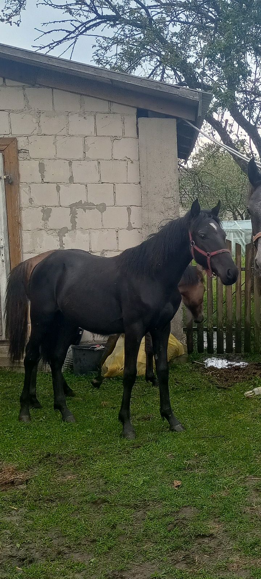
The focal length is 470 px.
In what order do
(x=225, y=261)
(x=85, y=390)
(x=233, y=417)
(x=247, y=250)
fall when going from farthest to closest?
1. (x=247, y=250)
2. (x=85, y=390)
3. (x=233, y=417)
4. (x=225, y=261)

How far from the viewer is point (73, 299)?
444 centimetres

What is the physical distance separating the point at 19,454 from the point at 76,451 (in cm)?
46

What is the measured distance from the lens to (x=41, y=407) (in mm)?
5035

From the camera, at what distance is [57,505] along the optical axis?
2.98m

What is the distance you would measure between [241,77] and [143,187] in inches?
272

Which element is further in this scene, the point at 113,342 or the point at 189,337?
the point at 189,337

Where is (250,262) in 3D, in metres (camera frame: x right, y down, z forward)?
(1.86, -0.42, 7.25)

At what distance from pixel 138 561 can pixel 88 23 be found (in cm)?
1499

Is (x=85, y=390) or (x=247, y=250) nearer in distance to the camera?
(x=85, y=390)

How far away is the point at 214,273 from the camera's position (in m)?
3.91

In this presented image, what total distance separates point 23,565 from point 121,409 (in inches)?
72.9

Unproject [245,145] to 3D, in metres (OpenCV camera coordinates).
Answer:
(3.59, -4.47, 14.59)

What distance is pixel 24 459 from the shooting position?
12.1ft

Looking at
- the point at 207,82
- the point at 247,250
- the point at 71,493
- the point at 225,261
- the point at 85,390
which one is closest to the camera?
the point at 71,493

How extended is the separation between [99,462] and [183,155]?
7385 millimetres

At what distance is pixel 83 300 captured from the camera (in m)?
4.38

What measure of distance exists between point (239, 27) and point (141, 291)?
31.6 feet

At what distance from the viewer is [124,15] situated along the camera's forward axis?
532 inches

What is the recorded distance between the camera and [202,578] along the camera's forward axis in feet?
7.23

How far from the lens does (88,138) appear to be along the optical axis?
6.55m

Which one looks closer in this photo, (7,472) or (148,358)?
(7,472)

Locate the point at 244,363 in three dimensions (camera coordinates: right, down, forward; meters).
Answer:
(1.68, 1.10, 6.93)
